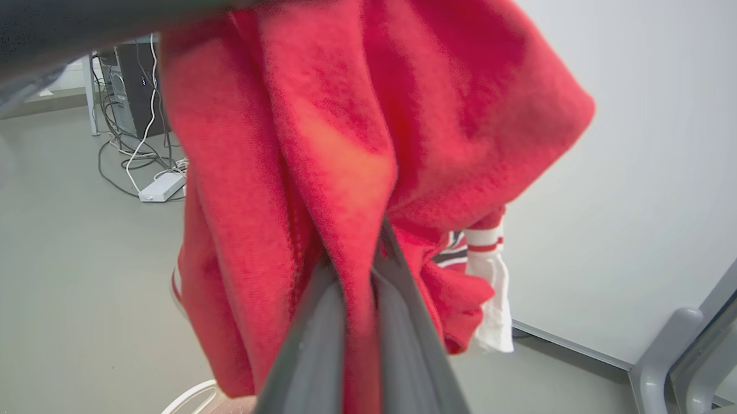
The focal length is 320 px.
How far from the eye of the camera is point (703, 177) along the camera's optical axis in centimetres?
42.6

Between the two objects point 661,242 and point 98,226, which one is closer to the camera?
point 661,242

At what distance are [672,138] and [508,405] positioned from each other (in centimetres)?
52.5

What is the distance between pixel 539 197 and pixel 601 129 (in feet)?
0.454

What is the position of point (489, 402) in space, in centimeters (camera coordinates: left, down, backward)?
(-22.8, 37.0, -58.5)

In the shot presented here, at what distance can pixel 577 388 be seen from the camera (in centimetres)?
62.3

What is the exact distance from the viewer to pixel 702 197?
43.5 cm

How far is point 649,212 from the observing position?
0.474 m

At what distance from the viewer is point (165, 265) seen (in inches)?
32.69

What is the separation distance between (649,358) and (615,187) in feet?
1.145

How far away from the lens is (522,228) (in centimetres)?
57.7

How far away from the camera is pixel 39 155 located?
135.0cm

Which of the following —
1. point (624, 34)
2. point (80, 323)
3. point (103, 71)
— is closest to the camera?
point (624, 34)

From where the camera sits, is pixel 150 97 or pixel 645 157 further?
pixel 150 97

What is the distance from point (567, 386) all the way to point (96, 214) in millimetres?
1413

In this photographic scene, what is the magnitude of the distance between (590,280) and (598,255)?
0.177 ft

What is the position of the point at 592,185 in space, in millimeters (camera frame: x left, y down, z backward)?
(-360, -35, -496)

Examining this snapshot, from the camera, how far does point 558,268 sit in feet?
1.892

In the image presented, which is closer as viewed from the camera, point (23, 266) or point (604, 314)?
point (604, 314)

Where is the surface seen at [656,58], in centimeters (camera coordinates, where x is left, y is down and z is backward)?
(-38.5, -19.9, -39.9)

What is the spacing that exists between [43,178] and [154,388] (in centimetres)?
120.3

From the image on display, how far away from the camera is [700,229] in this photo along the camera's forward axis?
0.452 meters

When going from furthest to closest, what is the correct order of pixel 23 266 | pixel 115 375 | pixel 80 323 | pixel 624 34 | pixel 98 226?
pixel 98 226
pixel 23 266
pixel 80 323
pixel 115 375
pixel 624 34
